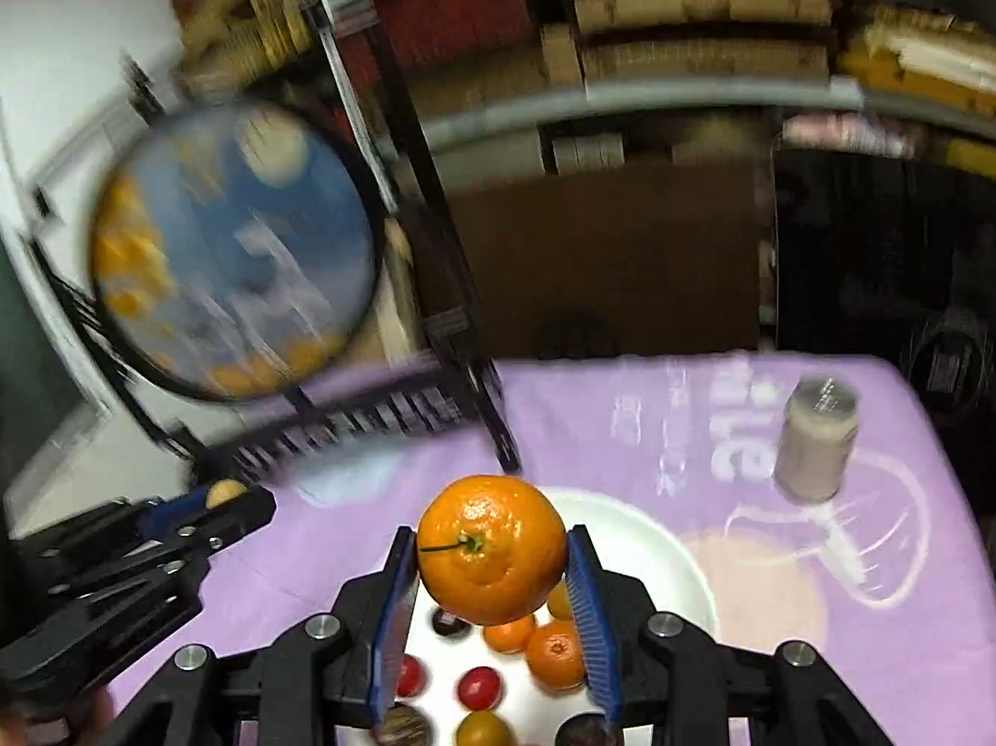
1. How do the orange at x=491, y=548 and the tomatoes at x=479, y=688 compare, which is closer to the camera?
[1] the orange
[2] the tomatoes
1
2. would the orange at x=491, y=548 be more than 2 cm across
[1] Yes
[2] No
1
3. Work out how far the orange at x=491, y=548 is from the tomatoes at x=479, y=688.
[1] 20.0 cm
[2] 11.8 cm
1
